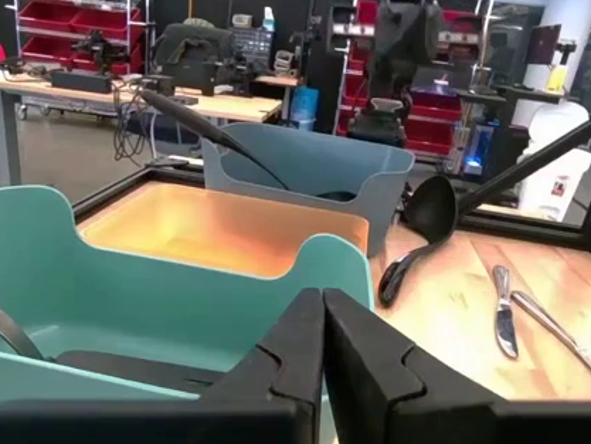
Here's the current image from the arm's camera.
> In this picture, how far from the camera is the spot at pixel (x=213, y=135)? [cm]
I'd estimate 57 centimeters.
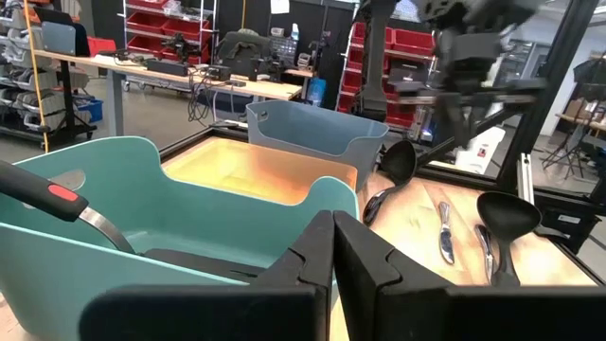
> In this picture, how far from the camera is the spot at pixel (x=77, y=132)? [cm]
I'd estimate 269 centimeters.
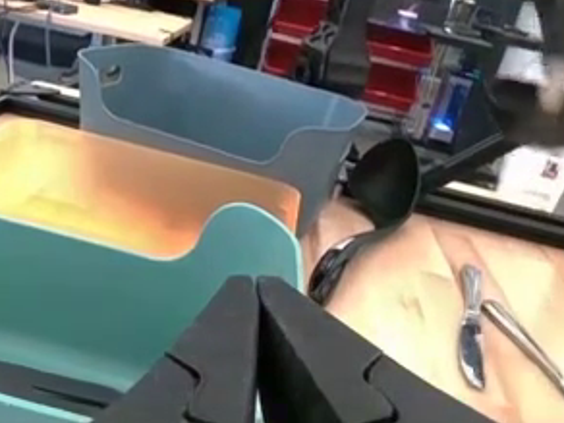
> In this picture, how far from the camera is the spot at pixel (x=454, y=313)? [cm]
I'd estimate 55 centimeters.
